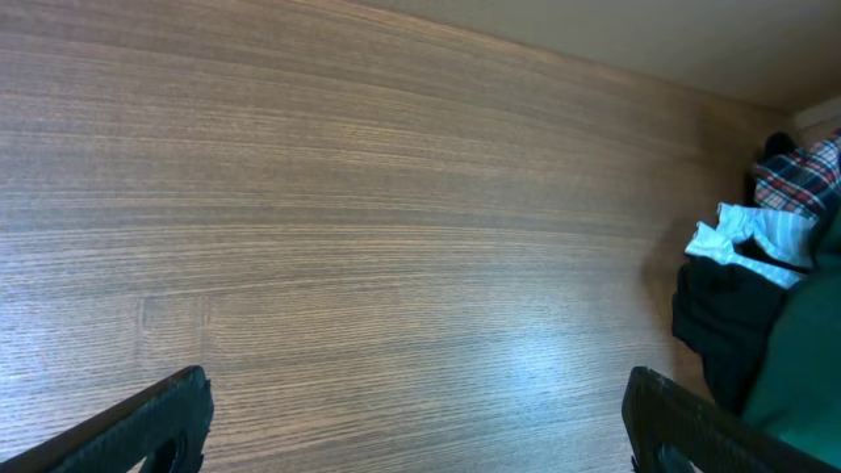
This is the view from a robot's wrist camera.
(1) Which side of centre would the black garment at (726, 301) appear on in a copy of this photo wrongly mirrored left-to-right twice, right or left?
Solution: right
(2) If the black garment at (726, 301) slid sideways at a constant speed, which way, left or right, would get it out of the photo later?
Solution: left
